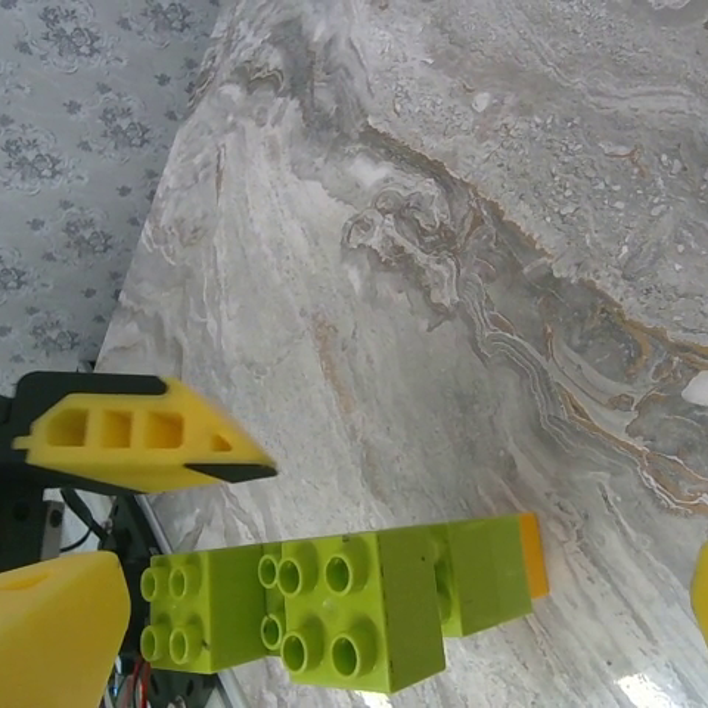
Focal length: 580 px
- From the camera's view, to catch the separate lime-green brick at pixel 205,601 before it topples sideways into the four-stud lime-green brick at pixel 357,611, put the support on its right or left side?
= right
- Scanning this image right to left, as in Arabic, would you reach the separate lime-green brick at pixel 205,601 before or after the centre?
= after
